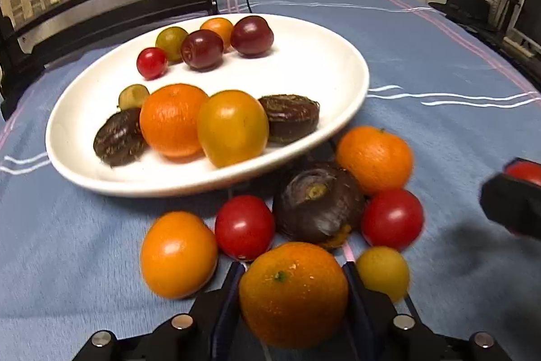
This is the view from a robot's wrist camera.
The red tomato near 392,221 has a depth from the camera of 117 millimetres.
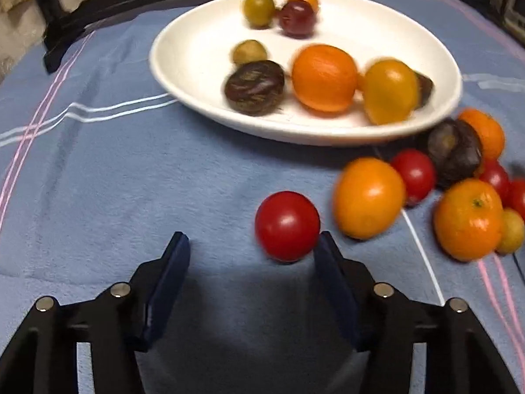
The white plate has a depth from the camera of 219 millimetres.
